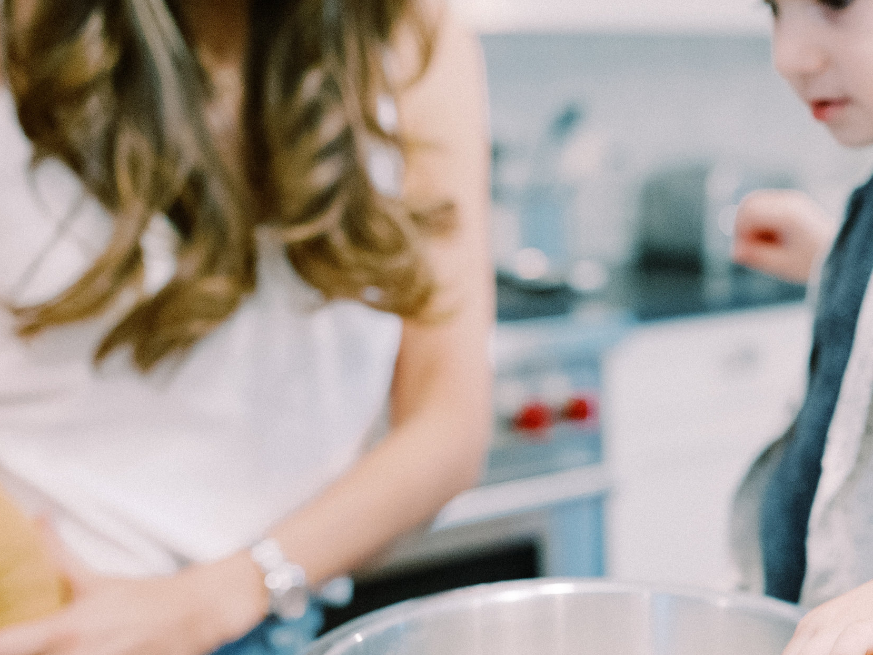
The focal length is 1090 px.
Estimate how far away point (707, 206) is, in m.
2.418
